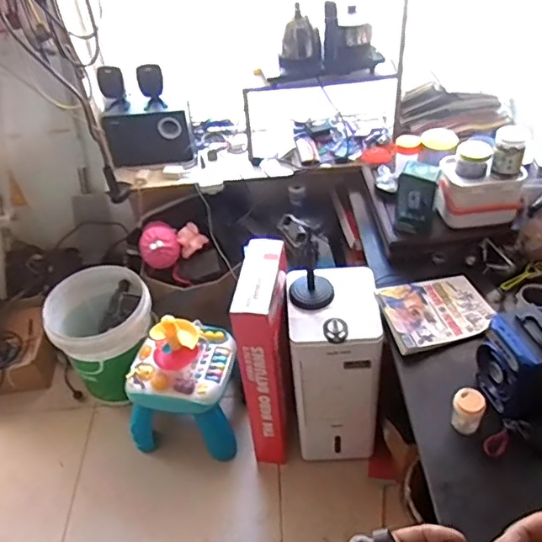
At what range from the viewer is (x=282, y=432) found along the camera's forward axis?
1488 millimetres

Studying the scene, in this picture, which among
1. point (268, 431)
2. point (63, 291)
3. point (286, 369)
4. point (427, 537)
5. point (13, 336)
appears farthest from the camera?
point (13, 336)

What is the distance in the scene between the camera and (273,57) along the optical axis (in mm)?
1716

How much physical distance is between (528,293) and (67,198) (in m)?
1.478

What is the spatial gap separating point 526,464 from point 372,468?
0.591m

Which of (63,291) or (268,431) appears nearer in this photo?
(268,431)

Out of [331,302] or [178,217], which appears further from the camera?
[178,217]

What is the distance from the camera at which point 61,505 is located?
154.5 centimetres

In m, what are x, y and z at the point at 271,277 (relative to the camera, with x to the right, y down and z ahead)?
(0.001, 0.015, 1.258)

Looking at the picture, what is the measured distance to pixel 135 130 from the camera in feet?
5.805

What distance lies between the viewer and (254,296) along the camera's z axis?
1.225m

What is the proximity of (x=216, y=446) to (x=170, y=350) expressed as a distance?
322mm

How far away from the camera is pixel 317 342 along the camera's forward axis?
4.088 feet

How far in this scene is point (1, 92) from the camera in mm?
1567

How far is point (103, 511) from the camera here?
5.047 feet

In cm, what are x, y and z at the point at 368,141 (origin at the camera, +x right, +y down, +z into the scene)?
(32.0, -42.5, 179.4)

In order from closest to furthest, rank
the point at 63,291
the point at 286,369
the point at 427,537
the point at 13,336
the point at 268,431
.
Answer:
the point at 427,537 → the point at 286,369 → the point at 268,431 → the point at 63,291 → the point at 13,336

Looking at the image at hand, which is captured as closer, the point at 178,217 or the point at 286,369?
the point at 286,369

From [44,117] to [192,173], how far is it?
474mm

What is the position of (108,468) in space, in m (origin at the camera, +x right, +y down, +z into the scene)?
(-0.486, 0.590, 1.628)

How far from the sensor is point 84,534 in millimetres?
1488

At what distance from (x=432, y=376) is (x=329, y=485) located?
1.667ft

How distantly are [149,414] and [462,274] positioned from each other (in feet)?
3.148
